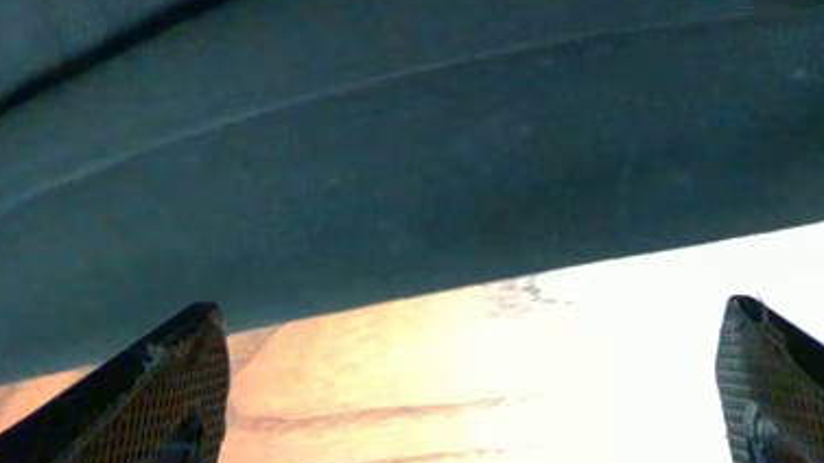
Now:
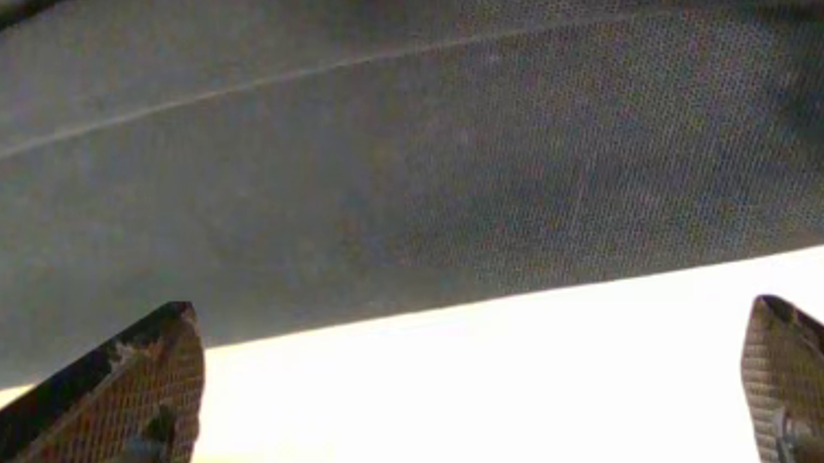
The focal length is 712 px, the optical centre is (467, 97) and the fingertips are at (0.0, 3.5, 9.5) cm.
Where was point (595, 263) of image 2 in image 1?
[640, 236]
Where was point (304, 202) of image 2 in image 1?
[385, 188]
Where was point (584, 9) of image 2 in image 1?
[624, 19]
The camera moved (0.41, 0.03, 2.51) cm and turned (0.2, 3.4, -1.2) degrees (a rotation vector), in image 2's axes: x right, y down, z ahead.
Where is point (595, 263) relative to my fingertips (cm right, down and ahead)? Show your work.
In image 1: (640, 236)
Lens distortion: small
Corrected for the turn = (640, 236) rotated by (-0.2, -3.4, 1.2) degrees = (593, 240)
Shift in y = 240 − 263 = -23 px
Pixels from centre = 240 − 97 = 143 px
Depth = (focal length × move down − pixels from centre × move ahead) ÷ shift = (712 × 0.03 − 143 × 2.51) ÷ (-23) = (21.36 − 358.93) ÷ (-23) = -337.57 ÷ (-23) = 14.7 cm
Right of the camera = (x − centre x) × depth ÷ focal length = (595 − 467) × 14.7 ÷ 712 = 2.6 cm
Down from the camera = (y − centre y) × depth ÷ focal length = (263 − 97) × 14.7 ÷ 712 = 3.4 cm
From the fingertips = (right, down, depth) − fingertips = (2.6, 3.4, 14.7) − (0.0, 3.5, 9.5) = (2.6, -0.1, 5.2) cm
Between the fingers? no
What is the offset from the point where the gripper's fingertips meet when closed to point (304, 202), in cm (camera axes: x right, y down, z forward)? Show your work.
In image 1: (385, 188)
Lens distortion: small
Corrected for the turn = (385, 188) rotated by (-0.2, -3.4, 1.2) degrees = (340, 189)
Shift in x = 340 − 304 = 36 px
Pixels from centre = 340 − 467 = -127 px
Depth = (focal length × move right − pixels from centre × move ahead) ÷ shift = (712 × 0.41 − (-127) × 2.51) ÷ 36 = (291.92 − (-318.77)) ÷ 36 = 610.69 ÷ 36 = 17.0 cm
Right of the camera = (x − centre x) × depth ÷ focal length = (304 − 467) × 17.0 ÷ 712 = -3.9 cm
Down from the camera = (y − centre y) × depth ÷ focal length = (202 − 97) × 17.0 ÷ 712 = 2.5 cm
From the fingertips = (right, down, depth) − fingertips = (-3.9, 2.5, 17.0) − (0.0, 3.5, 9.5) = (-3.9, -1.0, 7.5) cm
Between the fingers? no
